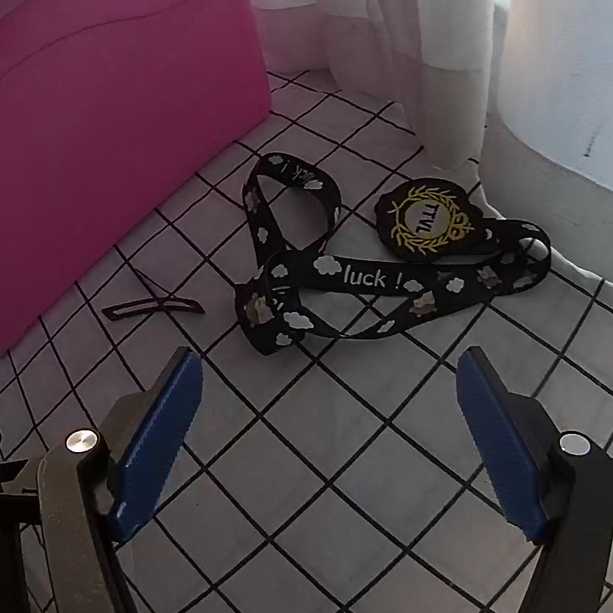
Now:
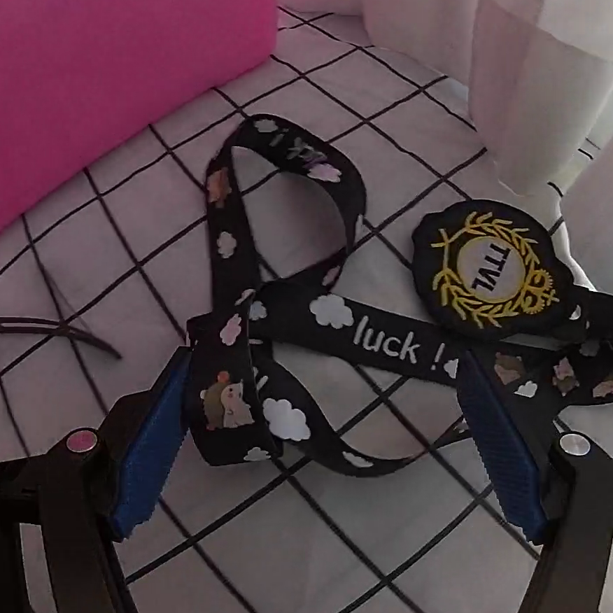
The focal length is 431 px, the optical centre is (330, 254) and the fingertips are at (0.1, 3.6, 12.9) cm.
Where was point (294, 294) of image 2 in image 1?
[303, 258]
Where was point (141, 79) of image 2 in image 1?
[186, 144]
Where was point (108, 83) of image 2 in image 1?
[166, 150]
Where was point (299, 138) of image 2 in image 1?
[298, 165]
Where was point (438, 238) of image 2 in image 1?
[391, 207]
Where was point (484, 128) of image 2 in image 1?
[418, 133]
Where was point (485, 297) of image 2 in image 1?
[425, 236]
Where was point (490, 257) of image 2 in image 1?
[426, 212]
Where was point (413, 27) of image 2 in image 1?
[362, 73]
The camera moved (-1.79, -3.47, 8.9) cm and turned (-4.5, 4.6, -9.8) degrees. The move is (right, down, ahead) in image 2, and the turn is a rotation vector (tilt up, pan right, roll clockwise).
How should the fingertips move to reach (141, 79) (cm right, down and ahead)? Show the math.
Match in image 1: (186, 144)
Lens distortion: too large to triangulate
Depth ~ 16.3 cm
Right of the camera ~ -8.2 cm
Down from the camera ~ -7.6 cm
From the fingertips = (right, down, depth) - fingertips = (-8.2, -7.6, 16.3) - (0.1, 3.6, 12.9) = (-8.3, -11.2, 3.4) cm
Between the fingers? no
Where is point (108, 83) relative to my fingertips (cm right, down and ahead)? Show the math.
Match in image 1: (166, 150)
Lens distortion: too large to triangulate
Depth ~ 15.1 cm
Right of the camera ~ -9.2 cm
Down from the camera ~ -7.1 cm
From the fingertips = (right, down, depth) - fingertips = (-9.2, -7.1, 15.1) - (0.1, 3.6, 12.9) = (-9.3, -10.7, 2.2) cm
Between the fingers? no
